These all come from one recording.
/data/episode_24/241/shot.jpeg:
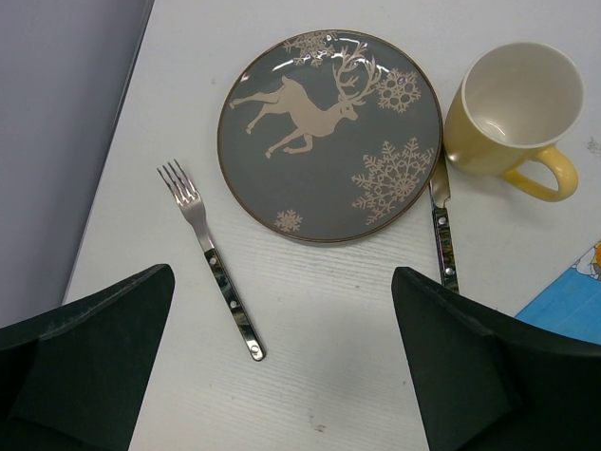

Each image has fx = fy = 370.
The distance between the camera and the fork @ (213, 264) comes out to 14.1 inches.
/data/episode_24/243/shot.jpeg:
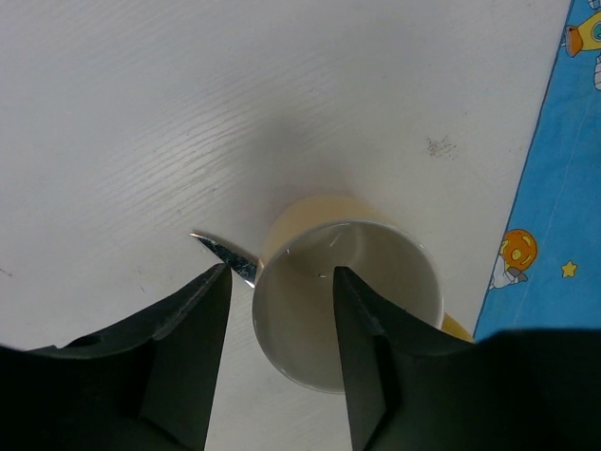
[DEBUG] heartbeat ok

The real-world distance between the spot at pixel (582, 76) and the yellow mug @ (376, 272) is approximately 7.1 inches.
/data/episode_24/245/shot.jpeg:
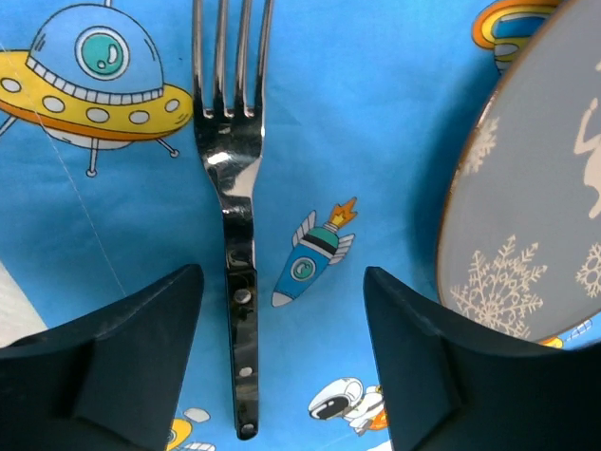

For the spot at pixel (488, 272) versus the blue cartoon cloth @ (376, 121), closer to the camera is the blue cartoon cloth @ (376, 121).
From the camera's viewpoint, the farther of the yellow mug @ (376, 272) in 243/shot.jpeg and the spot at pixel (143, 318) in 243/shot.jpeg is the yellow mug @ (376, 272) in 243/shot.jpeg.
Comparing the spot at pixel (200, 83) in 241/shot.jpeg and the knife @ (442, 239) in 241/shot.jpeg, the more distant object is the spot at pixel (200, 83) in 241/shot.jpeg.
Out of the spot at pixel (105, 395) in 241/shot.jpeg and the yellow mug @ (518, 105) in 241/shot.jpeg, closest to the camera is the spot at pixel (105, 395) in 241/shot.jpeg.
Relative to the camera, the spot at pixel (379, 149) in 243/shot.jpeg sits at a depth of 9.2 inches.
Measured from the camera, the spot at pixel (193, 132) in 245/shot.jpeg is 4.8 inches away.
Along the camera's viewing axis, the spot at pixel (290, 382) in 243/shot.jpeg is 10.8 inches out.
